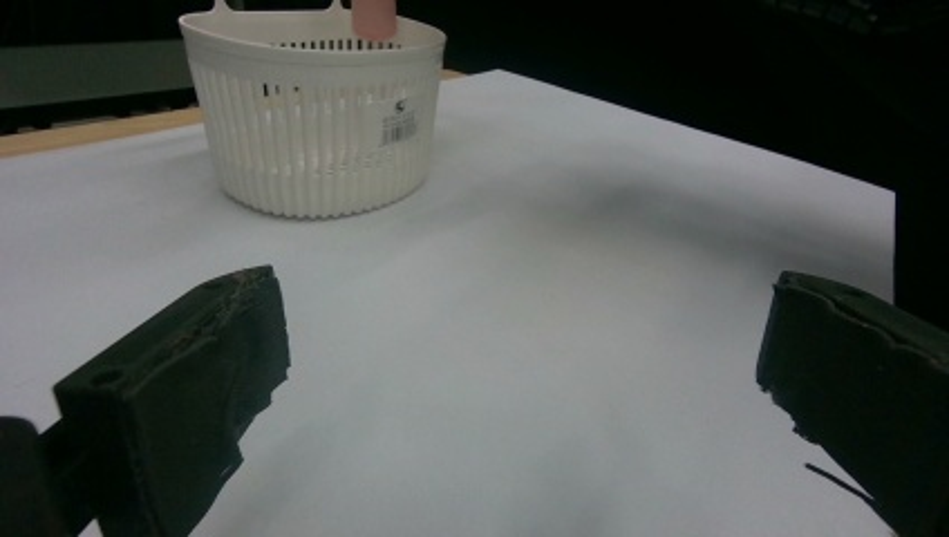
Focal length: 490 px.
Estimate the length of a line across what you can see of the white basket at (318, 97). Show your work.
Real span: about 13.7 cm
Edge pixels: (202, 109), (435, 109)
Apparent span = 435 - 202 = 233 px
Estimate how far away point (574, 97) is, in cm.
63.8
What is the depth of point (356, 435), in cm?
18.3
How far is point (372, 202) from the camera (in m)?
0.316
